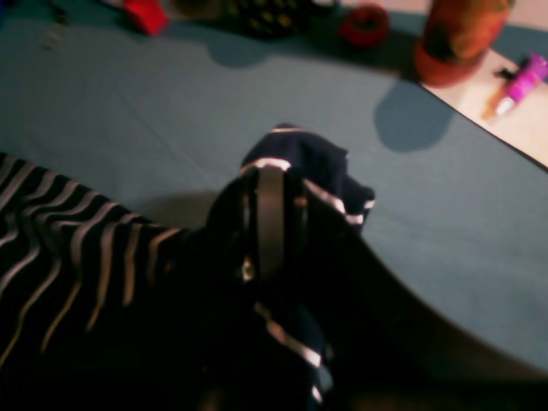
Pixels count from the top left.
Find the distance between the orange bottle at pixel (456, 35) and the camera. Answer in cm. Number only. 24.5
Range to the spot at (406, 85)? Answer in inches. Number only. 12.1
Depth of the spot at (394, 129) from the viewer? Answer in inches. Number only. 11.5
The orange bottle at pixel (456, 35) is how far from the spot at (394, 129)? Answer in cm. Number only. 8.6
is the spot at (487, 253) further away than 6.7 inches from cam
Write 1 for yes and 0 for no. 1
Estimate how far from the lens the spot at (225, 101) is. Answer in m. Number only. 0.331
